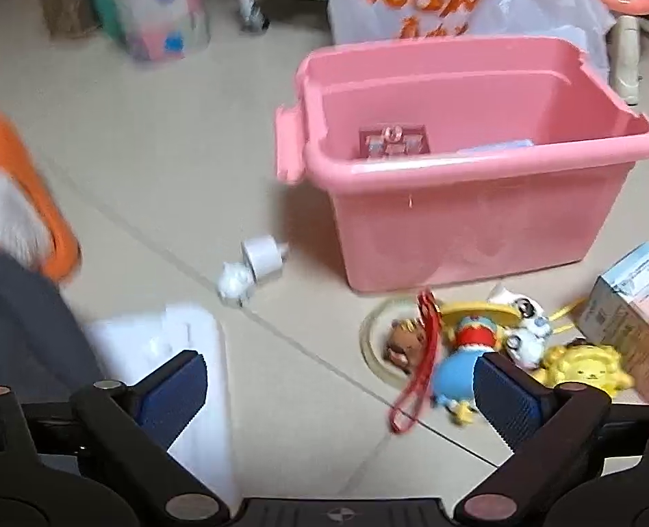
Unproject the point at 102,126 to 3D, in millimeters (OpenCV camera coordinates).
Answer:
(-338, -203, 700)

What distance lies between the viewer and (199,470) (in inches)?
13.31

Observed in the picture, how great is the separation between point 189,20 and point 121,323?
0.590 metres

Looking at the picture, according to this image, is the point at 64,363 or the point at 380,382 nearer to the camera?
the point at 64,363

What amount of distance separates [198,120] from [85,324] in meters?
0.343

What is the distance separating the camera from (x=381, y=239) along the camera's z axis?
38.4 cm

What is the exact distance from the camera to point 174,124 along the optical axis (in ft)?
2.218

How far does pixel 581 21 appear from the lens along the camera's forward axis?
524 millimetres

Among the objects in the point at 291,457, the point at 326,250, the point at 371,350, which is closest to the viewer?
the point at 291,457

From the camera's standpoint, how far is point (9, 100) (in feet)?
2.735

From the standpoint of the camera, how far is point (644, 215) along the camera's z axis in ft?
1.567

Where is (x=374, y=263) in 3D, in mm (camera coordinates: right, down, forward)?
(40, 0, 408)

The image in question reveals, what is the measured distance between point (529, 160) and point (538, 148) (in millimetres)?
12

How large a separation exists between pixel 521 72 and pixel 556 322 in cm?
24.5

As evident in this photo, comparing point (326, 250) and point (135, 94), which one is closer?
point (326, 250)

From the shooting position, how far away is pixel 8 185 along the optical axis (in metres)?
0.450

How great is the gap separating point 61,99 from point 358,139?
610mm

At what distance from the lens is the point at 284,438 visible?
367mm

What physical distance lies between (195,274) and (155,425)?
38.5 cm

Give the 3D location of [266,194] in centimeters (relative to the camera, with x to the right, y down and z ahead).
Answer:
(-6.4, -7.5, 55.2)

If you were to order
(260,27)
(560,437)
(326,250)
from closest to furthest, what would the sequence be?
(560,437), (326,250), (260,27)

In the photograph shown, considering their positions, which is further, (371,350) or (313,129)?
(371,350)

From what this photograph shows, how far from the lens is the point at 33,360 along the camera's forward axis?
0.867 ft
